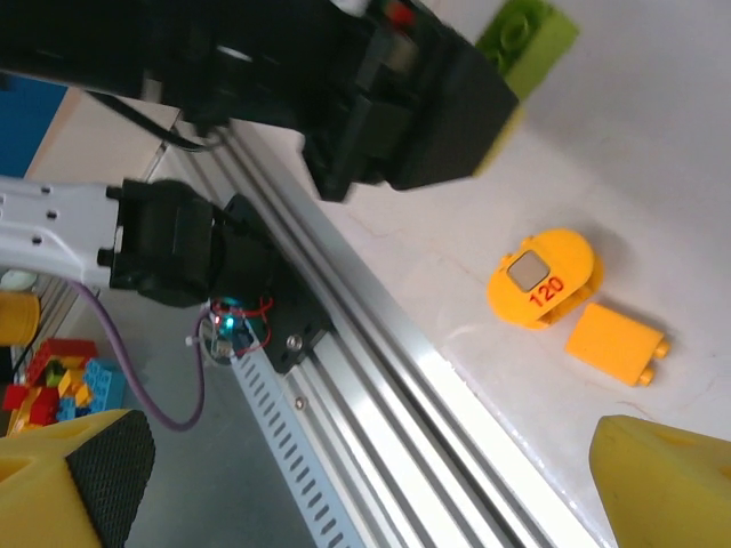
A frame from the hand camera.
Prompt: When you look at this picture and think about how far things are from the camera, which would you say is nearer, pixel column 46, row 304 or pixel column 35, row 462?
Response: pixel column 35, row 462

Prompt: What depth would a depth sensor at the camera report for the loose orange brick at column 617, row 343? Answer in cm. A rough figure will do.
Response: 23

Prompt: So how far is the loose orange brick at column 617, row 343 from pixel column 486, row 59? Answer in cm. A rough figure will do.
Response: 16

Prompt: What's the z-distance of pixel column 356, row 369 from the camera? Answer in cm. A rough figure will do.
Response: 35

